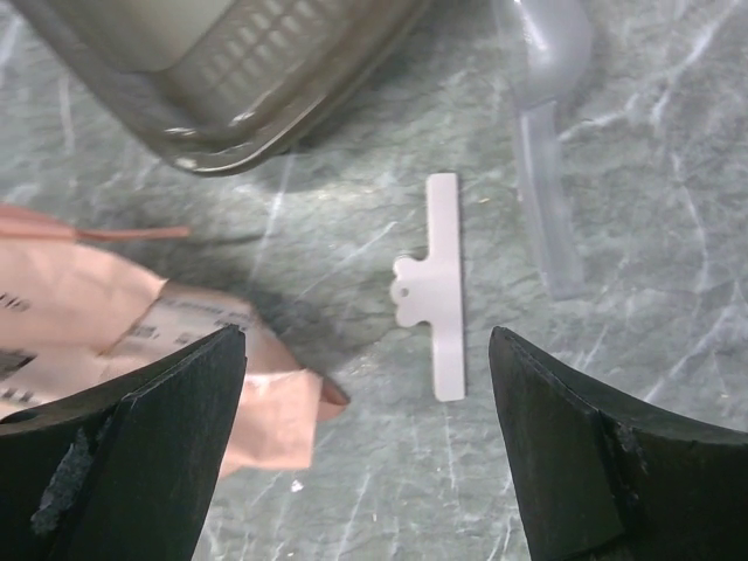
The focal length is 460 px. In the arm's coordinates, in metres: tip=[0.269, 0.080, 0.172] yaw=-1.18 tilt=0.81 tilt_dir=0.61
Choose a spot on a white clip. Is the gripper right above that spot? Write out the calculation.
White clip: at (427, 286)
Spot straight below the gripper: (432, 285)
Offset right in the image ≈ -0.004 m
Offset up in the image ≈ -0.001 m
Image right, in the arm's axes = (cos(yaw), sin(yaw)) = (cos(-1.18), sin(-1.18)) = (0.381, -0.925)
Image up, in the arm's axes = (-sin(yaw), cos(yaw)) = (0.925, 0.381)
Move = offset right × image right + offset up × image up = -0.004 × (0.381, -0.925) + (-0.001) × (0.925, 0.381) = (-0.002, 0.003) m
New position = tip + move = (0.269, 0.080) + (-0.002, 0.003) = (0.267, 0.083) m
Distance to move = √((-0.002)² + 0.003²) = 0.004 m
Lined up (within 0.02 m)? 0.004 < 0.02, so yes
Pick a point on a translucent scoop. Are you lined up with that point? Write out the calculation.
Translucent scoop: at (552, 57)
Spot straight below the gripper: (432, 285)
Offset right in the image ≈ 0.073 m
Offset up in the image ≈ 0.142 m
Image right, in the arm's axes = (cos(yaw), sin(yaw)) = (cos(-1.18), sin(-1.18)) = (0.381, -0.925)
Image up, in the arm's axes = (-sin(yaw), cos(yaw)) = (0.925, 0.381)
Move = offset right × image right + offset up × image up = 0.073 × (0.381, -0.925) + 0.142 × (0.925, 0.381) = (0.159, -0.013) m
New position = tip + move = (0.269, 0.080) + (0.159, -0.013) = (0.428, 0.067) m
Distance to move = √(0.159² + (-0.013)²) = 0.160 m
Lined up (within 0.02 m)? 0.160 ≥ 0.02, so no
